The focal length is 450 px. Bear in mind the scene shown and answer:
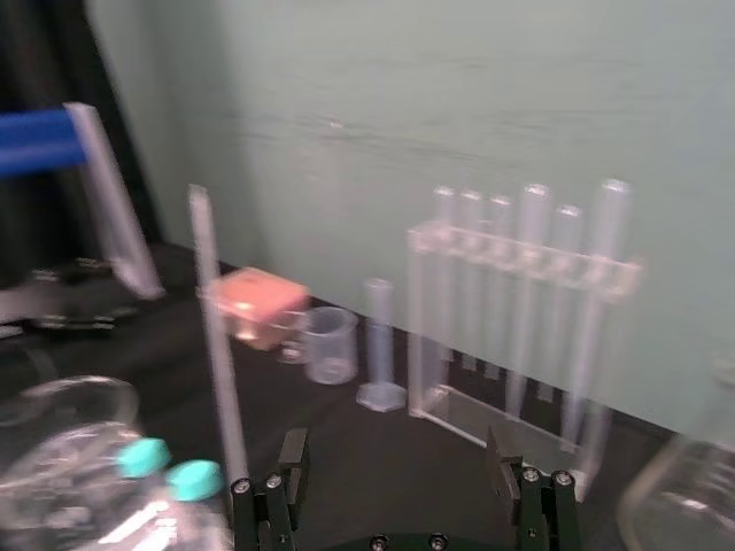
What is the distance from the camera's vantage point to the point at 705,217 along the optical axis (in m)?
0.54

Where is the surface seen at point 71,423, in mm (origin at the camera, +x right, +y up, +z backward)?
(-220, -103, -329)

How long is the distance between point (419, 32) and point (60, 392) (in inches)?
25.80

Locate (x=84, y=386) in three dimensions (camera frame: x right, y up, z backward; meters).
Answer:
(-0.208, -0.075, -0.324)

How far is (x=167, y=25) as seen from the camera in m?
1.09

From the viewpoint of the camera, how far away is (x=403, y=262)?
35.12 inches

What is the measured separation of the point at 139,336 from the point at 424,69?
0.57 meters

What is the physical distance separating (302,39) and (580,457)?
2.669 ft

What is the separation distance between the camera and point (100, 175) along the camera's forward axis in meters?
0.63

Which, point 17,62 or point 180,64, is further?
point 180,64

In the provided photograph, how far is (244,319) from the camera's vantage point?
21.18 inches

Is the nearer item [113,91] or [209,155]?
[113,91]

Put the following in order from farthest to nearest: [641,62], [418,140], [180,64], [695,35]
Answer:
[180,64], [418,140], [641,62], [695,35]

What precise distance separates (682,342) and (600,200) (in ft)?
0.74

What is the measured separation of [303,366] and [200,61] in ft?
2.92

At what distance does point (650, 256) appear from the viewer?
0.60 meters

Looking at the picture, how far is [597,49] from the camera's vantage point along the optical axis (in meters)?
0.55

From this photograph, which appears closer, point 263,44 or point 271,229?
point 263,44

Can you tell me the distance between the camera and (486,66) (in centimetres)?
63.9

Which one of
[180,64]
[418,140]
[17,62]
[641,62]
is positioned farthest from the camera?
[180,64]

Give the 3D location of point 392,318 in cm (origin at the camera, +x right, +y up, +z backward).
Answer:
(4.4, -7.8, -98.5)

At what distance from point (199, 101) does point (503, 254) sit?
105.0cm

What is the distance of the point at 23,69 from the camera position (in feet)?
2.75
